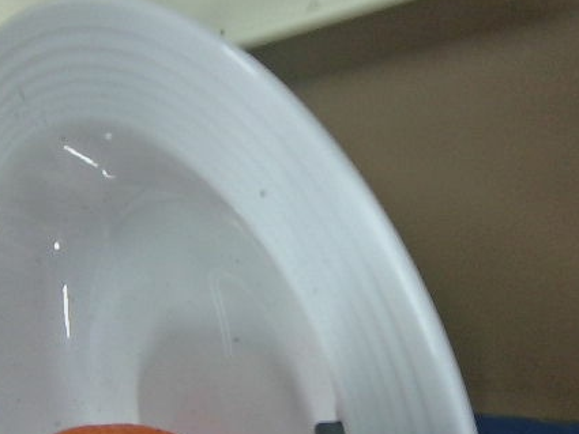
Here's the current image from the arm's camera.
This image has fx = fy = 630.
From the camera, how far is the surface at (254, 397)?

18.1 centimetres

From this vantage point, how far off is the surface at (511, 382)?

17.1 centimetres

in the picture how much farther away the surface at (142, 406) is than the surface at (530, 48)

5.0 centimetres

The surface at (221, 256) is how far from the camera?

17.5 centimetres

